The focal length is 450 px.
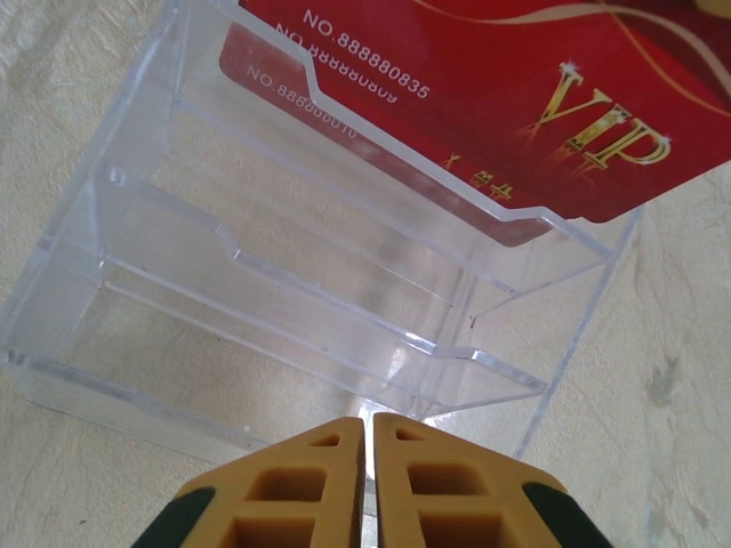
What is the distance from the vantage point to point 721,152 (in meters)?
0.079

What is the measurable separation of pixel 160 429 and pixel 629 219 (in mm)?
188

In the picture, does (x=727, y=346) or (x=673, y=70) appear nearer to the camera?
(x=673, y=70)

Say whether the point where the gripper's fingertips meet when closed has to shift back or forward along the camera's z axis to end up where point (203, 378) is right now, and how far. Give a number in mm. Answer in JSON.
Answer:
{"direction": "forward", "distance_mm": 28}

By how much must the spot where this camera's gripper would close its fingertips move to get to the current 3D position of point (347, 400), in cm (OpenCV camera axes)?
(-0.5, 0.5, 4.2)

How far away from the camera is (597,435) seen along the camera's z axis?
0.171 meters

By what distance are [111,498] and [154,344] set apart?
0.132ft

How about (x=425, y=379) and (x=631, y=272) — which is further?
(x=631, y=272)

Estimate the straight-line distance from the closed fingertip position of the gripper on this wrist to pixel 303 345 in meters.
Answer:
0.044

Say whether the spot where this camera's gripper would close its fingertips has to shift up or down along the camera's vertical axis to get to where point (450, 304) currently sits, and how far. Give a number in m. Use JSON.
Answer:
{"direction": "up", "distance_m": 0.023}

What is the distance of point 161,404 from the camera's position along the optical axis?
11.8cm

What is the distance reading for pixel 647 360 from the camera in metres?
0.182

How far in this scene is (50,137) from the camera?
4.45 inches

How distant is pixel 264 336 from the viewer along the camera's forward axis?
0.128m

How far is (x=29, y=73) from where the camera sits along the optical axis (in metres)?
0.112

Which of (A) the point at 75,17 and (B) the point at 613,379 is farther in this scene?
(B) the point at 613,379

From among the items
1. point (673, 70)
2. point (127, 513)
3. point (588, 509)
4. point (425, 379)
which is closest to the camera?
point (673, 70)

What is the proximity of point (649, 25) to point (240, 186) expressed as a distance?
0.100m

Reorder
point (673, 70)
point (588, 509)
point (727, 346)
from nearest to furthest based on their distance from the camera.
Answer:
point (673, 70) → point (588, 509) → point (727, 346)

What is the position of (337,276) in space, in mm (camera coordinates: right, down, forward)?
(-7, 2, 136)

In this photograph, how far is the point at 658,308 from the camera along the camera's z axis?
0.611 ft

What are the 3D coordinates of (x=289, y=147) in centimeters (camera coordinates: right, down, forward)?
(-2.1, -3.7, 13.3)

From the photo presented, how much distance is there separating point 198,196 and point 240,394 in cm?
5.6

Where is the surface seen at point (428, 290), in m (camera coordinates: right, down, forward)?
(0.022, 0.006, 0.147)

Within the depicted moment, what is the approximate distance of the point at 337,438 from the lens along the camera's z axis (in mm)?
80

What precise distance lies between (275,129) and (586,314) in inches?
5.26

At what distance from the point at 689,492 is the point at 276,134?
0.717 ft
